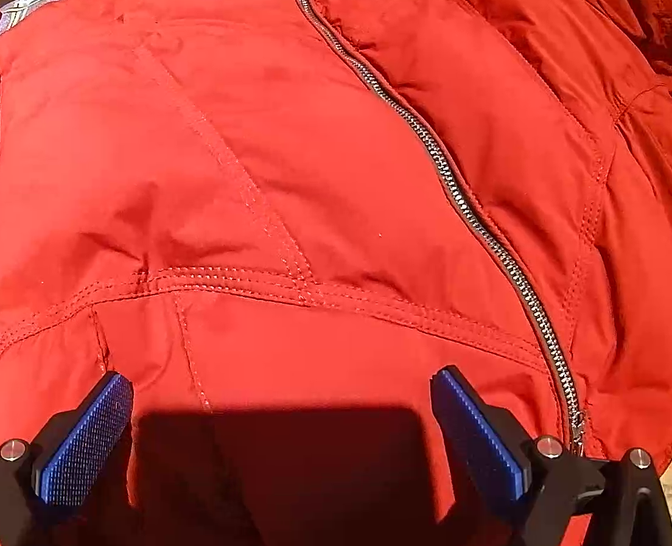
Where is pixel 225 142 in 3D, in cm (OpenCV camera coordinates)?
(-4.4, -5.3, 13.9)

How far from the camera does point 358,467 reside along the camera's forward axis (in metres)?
0.111

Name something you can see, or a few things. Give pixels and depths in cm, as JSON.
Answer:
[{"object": "red zip-front jacket", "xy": [252, 157], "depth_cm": 13.9}]

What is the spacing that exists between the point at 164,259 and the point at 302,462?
84 mm

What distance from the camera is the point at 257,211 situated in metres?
0.131

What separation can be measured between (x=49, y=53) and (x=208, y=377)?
21.7cm

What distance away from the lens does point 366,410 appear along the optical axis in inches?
4.63

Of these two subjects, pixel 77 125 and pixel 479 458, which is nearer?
pixel 479 458

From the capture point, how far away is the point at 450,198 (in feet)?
0.525

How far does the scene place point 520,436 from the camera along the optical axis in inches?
2.97

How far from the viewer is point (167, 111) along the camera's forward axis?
13.9 cm

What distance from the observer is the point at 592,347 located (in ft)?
0.448

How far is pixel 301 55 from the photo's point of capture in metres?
0.172

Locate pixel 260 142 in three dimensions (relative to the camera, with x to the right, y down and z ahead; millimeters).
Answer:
(-30, -53, 143)

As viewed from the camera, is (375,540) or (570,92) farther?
(570,92)

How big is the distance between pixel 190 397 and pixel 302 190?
0.086m

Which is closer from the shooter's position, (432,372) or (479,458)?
(479,458)

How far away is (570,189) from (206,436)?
0.182 metres
